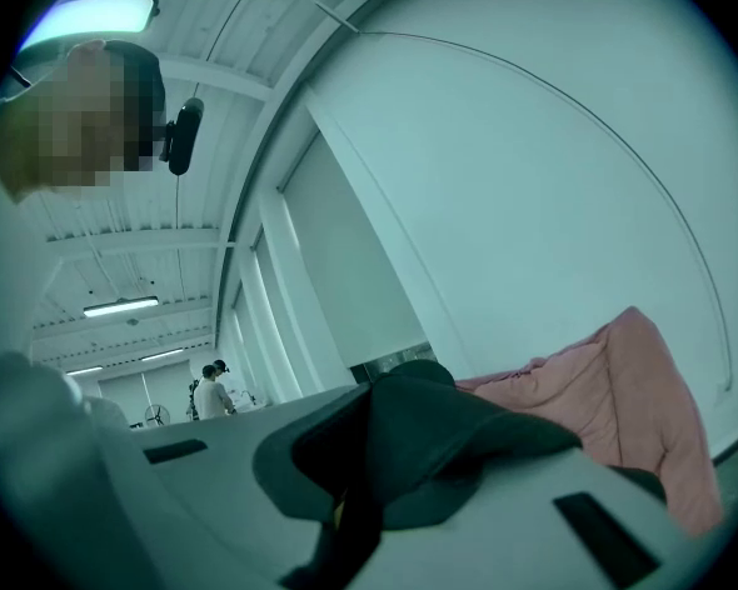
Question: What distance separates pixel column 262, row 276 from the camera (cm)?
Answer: The distance from the camera to pixel column 262, row 276 is 205 cm.

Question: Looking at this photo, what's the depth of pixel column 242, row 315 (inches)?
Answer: The z-distance from the camera to pixel column 242, row 315 is 115 in.

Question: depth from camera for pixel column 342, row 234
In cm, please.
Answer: Seen from the camera, pixel column 342, row 234 lies at a depth of 107 cm.

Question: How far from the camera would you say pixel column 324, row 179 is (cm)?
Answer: Relative to the camera, pixel column 324, row 179 sits at a depth of 112 cm.

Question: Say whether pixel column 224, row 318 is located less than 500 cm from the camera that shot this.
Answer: Yep.

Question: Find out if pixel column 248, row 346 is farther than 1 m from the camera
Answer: Yep.

